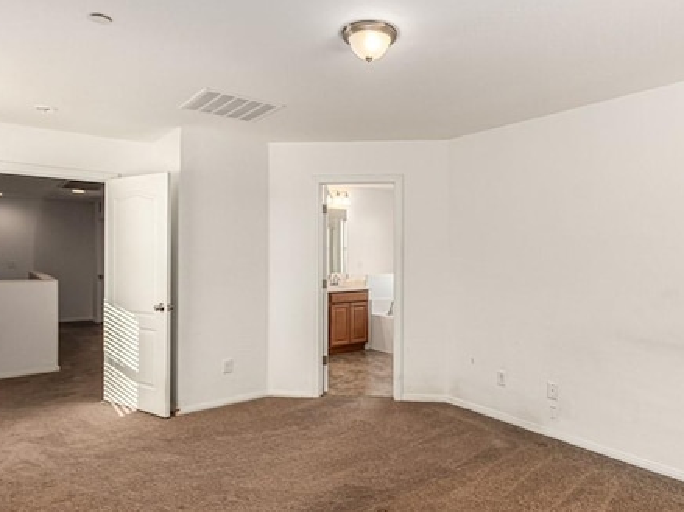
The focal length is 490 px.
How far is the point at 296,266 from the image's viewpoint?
4.76 m

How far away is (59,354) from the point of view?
6753 millimetres

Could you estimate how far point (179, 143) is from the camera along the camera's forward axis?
14.0 ft

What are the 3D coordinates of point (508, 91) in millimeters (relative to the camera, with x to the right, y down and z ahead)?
(1087, -1072, 3121)

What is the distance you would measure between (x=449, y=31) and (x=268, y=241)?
291cm

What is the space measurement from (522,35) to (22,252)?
9879 millimetres

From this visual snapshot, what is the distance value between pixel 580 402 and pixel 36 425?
4135mm

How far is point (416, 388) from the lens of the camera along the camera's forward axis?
456 centimetres

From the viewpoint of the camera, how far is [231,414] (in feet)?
13.8

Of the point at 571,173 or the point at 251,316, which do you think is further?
the point at 251,316

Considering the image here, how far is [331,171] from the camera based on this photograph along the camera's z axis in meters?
4.67

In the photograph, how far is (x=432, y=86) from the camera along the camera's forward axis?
305 cm

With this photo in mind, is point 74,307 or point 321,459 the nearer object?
point 321,459

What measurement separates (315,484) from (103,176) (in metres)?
3.37

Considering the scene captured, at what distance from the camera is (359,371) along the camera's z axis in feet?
18.6

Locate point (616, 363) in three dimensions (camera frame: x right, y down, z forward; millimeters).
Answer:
(1861, 729, 3207)

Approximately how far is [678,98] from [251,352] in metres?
3.88

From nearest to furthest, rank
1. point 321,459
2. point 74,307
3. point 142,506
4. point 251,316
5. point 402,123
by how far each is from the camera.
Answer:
point 142,506 → point 321,459 → point 402,123 → point 251,316 → point 74,307

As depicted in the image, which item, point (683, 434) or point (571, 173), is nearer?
point (683, 434)

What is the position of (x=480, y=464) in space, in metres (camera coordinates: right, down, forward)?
(0.91, 1.36, 3.15)

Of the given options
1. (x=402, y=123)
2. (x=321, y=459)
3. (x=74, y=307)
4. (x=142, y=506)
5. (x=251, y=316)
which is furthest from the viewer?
(x=74, y=307)

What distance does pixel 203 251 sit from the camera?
440 centimetres

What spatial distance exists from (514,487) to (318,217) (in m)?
2.86
